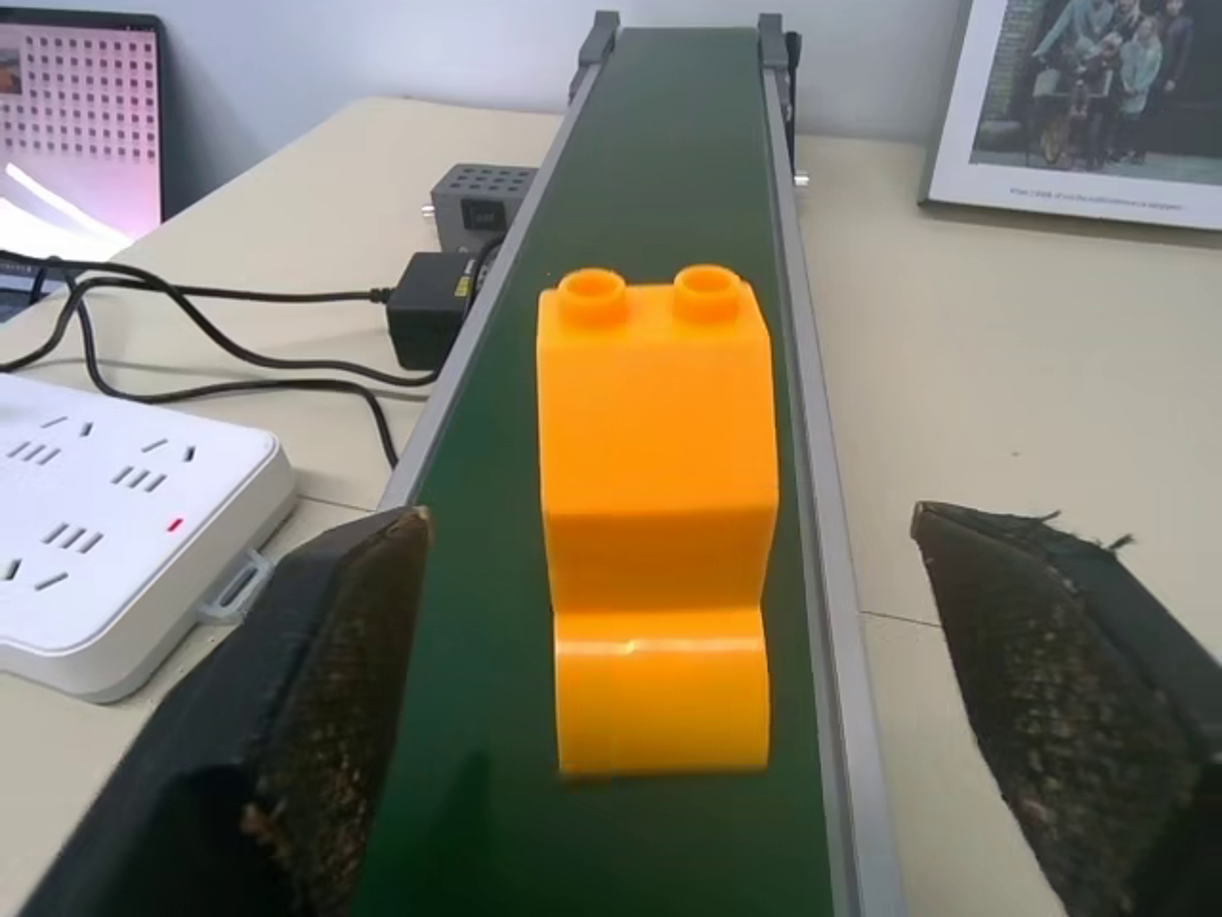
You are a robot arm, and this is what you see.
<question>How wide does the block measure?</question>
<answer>0.032m</answer>
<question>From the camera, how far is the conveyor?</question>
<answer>0.305m</answer>
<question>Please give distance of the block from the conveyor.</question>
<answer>0.238m</answer>
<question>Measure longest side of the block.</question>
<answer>0.071m</answer>
